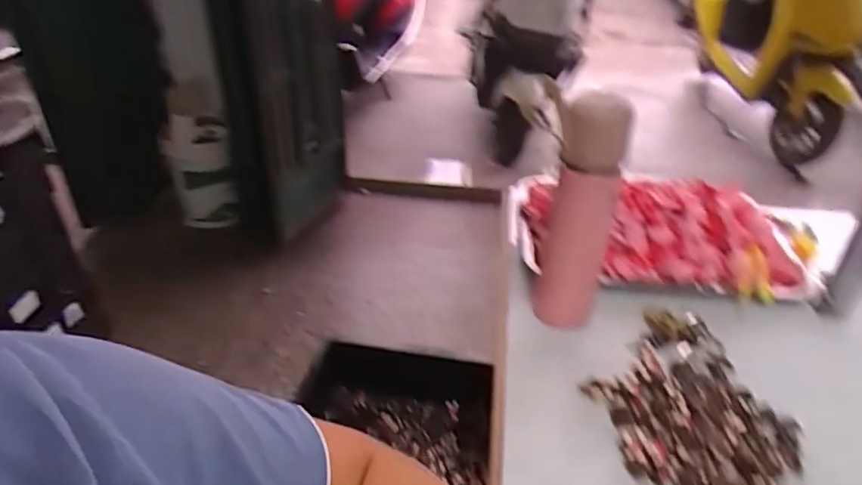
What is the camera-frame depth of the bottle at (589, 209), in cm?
63.2
